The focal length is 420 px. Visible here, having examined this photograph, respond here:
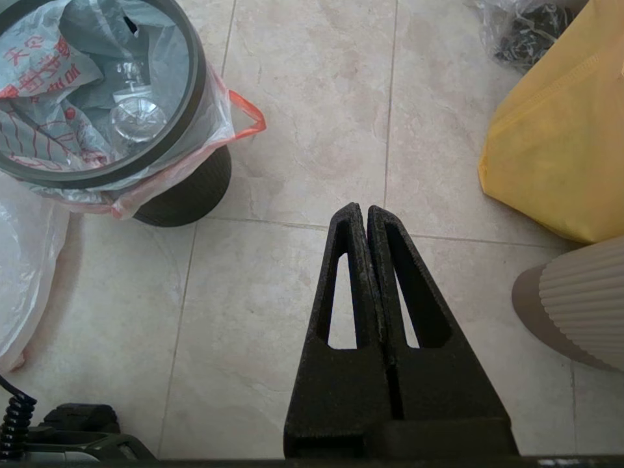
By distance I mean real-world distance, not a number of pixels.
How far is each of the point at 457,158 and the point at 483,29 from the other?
0.848ft

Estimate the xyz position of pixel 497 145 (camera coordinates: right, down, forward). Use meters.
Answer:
(0.288, -0.138, 0.637)

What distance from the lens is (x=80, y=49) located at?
52.9cm

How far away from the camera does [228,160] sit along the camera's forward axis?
2.247 ft

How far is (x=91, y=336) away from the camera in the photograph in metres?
0.654

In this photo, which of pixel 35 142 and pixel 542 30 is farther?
pixel 542 30

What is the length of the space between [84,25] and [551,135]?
1.985 ft

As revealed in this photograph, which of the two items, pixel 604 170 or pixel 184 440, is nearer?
pixel 604 170

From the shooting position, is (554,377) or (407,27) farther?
(407,27)

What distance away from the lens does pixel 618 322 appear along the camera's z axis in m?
0.425

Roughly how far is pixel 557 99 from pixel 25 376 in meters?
0.852

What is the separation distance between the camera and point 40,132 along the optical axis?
511mm

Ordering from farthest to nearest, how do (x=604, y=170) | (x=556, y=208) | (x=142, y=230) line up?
(x=142, y=230) > (x=556, y=208) > (x=604, y=170)

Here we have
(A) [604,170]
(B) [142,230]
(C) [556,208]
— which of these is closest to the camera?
(A) [604,170]

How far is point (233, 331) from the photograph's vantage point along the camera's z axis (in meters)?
0.651

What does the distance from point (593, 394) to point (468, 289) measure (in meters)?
0.240

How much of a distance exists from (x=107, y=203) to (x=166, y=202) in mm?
138

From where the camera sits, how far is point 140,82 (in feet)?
1.867

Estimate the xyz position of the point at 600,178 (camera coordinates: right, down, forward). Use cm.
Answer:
(33.9, -6.6, 47.3)

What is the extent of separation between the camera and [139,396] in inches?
24.91

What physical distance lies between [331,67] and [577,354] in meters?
0.609

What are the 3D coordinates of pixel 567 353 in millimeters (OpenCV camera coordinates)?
(384, 179, 606)

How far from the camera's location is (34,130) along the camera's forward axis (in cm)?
50.5
